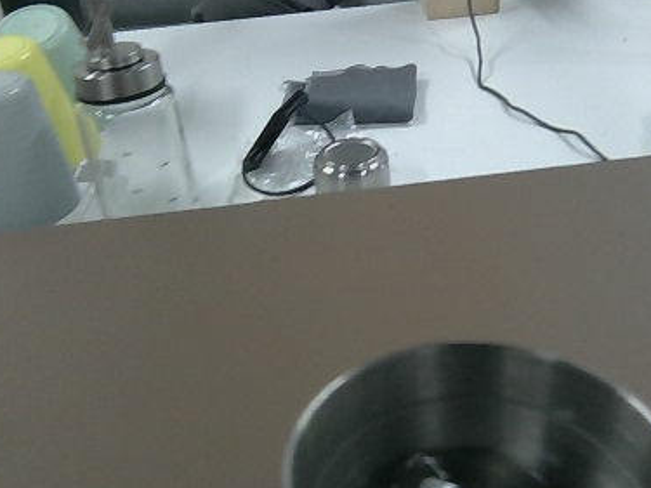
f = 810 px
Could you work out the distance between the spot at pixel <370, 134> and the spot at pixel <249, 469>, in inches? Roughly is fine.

19 inches

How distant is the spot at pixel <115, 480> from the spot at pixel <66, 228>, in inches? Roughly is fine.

7 inches

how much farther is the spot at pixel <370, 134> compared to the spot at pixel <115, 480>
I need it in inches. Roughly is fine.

17 inches

